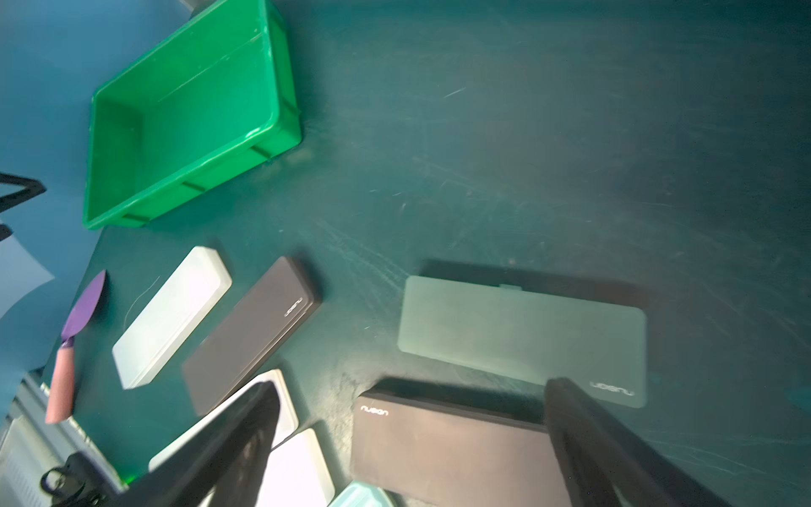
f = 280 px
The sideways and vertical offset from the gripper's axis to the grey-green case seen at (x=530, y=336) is 4in right and 3in down.
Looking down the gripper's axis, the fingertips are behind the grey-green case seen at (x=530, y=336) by 5in.
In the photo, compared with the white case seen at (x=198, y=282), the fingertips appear lower.
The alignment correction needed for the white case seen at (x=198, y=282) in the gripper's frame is 11in left and 5in down.
